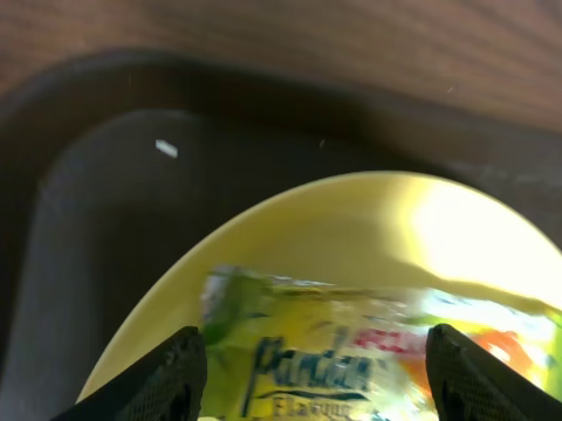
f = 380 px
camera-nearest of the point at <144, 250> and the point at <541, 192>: The point at <144, 250>.
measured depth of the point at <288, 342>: 0.109 m.
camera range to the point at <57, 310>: 0.111 m.
